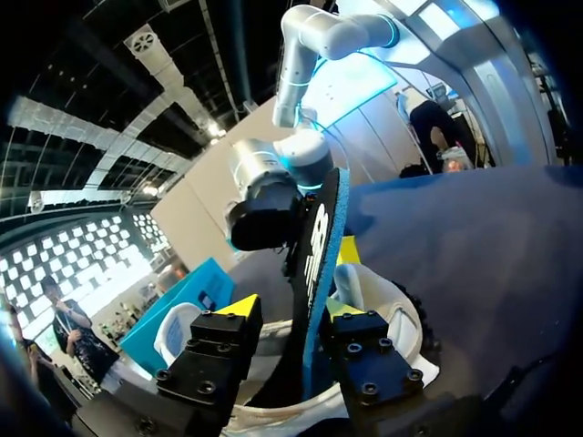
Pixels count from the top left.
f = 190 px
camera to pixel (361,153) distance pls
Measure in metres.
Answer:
I'd say 2.177 m.
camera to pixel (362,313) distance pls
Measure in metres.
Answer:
I'd say 0.081 m.
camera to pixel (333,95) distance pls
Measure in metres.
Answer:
I'd say 1.537 m.
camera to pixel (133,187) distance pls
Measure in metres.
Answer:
I'd say 5.486 m.
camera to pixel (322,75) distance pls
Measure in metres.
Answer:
I'd say 1.482 m.
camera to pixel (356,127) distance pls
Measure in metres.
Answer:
I'd say 2.105 m.
